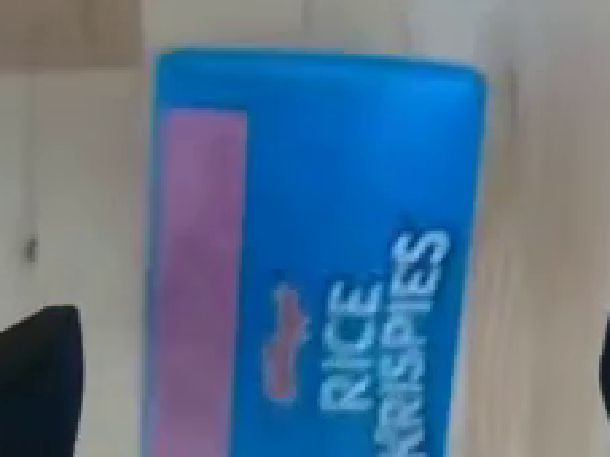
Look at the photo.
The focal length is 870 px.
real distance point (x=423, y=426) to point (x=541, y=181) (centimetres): 13.1
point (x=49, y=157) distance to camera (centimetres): 23.2
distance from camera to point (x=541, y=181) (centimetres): 23.8
